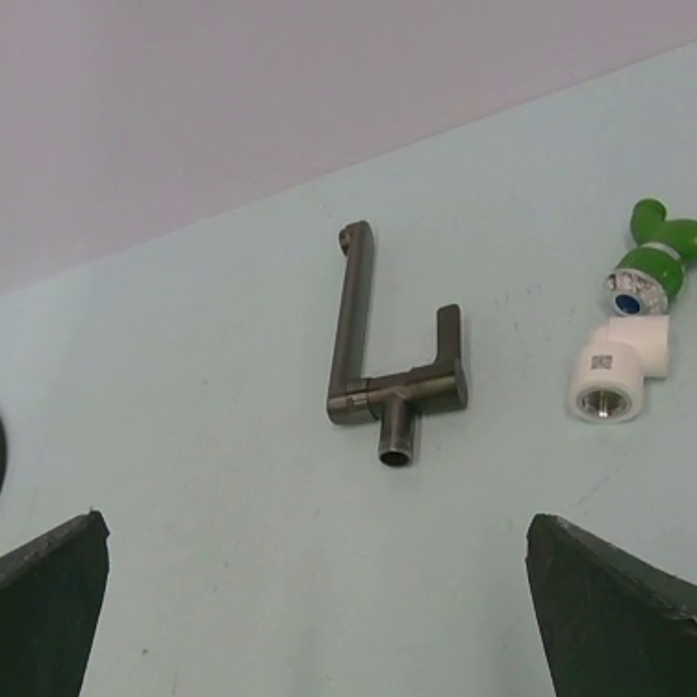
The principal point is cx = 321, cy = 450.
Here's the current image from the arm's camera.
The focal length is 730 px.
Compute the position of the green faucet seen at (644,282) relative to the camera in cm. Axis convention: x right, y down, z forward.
(18.1, -9.4, 40.5)
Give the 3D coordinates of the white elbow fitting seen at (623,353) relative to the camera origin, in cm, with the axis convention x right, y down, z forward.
(15.9, -5.1, 37.9)
